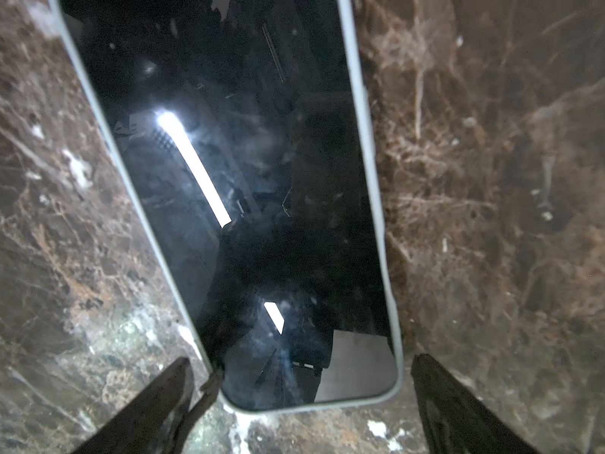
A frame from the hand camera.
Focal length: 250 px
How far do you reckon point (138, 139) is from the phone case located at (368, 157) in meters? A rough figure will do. 0.07 m
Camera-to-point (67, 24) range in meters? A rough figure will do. 0.07 m
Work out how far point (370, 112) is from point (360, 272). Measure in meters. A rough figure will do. 0.05 m
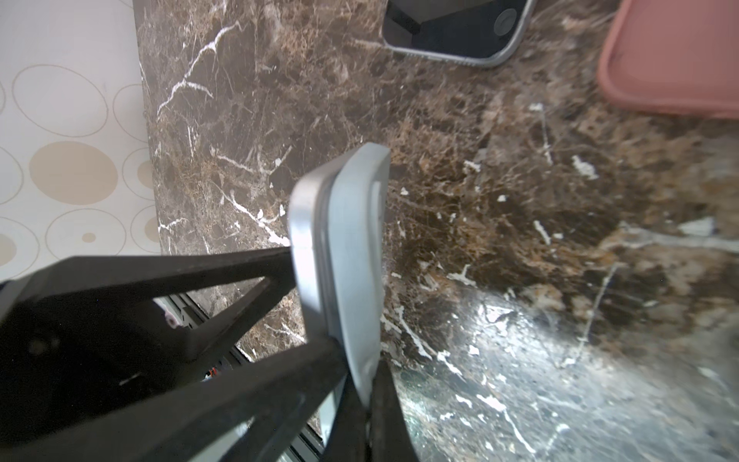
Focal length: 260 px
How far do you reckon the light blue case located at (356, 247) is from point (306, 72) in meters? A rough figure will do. 0.17 m
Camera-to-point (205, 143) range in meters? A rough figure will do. 0.32 m
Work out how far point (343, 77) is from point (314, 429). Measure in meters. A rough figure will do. 0.28 m
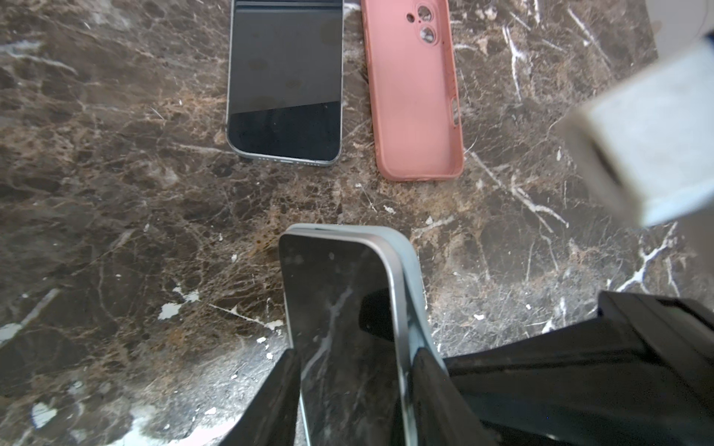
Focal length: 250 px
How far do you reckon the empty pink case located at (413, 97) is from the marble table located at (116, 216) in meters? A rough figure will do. 0.21 m
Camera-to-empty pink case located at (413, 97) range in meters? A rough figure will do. 0.20 m
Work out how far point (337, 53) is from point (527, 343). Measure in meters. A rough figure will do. 0.19 m
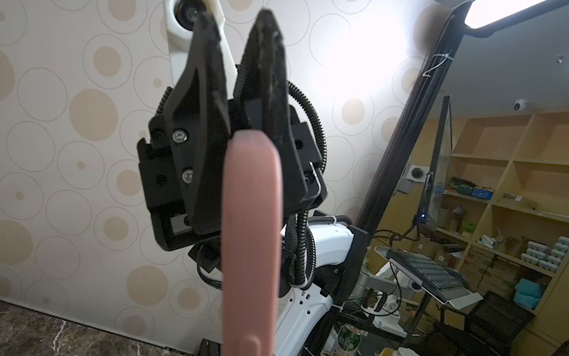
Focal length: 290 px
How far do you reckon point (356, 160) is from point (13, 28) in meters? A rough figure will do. 0.81 m
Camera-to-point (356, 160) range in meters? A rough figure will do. 0.78 m
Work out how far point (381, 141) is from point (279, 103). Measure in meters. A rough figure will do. 0.72 m
